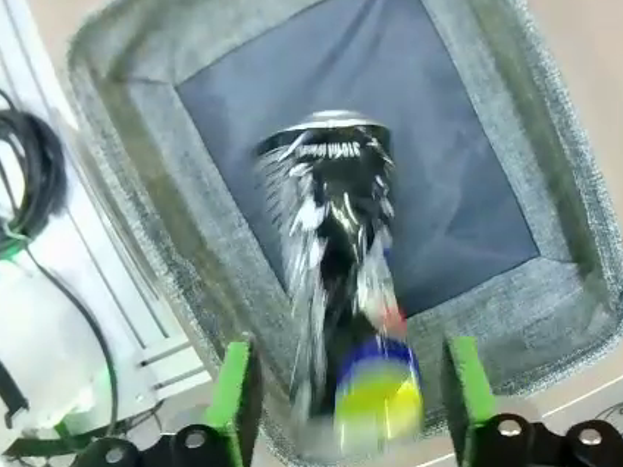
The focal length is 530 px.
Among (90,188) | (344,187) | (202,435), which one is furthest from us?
(90,188)

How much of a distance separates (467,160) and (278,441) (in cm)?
20.4

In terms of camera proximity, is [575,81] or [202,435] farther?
[575,81]

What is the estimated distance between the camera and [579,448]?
9.5cm

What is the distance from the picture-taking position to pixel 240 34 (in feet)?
1.018

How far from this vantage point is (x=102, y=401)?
1.696 feet

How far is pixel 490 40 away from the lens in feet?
0.938

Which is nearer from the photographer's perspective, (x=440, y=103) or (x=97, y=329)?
(x=440, y=103)

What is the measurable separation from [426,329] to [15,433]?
0.349 metres

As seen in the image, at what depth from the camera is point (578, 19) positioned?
293 millimetres

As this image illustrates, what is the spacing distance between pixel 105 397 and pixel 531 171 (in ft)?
1.526

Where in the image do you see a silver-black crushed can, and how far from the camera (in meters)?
(334, 265), 0.267 meters

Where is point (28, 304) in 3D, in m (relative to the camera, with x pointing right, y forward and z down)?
(-0.279, 0.469, 0.070)

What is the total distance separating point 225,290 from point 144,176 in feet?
0.307

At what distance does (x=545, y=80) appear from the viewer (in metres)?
0.236

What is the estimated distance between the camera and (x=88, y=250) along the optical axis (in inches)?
19.46

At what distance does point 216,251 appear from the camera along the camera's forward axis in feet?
1.102

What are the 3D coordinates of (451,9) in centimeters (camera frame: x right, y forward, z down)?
(8.3, 29.1, -13.5)
